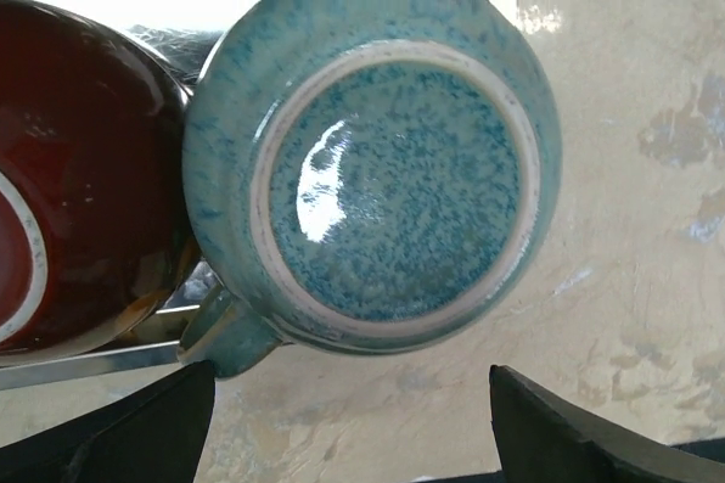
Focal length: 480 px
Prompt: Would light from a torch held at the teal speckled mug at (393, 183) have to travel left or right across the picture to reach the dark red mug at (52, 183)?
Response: Left.

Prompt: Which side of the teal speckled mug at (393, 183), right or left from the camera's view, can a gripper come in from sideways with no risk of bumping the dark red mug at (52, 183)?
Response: Right.

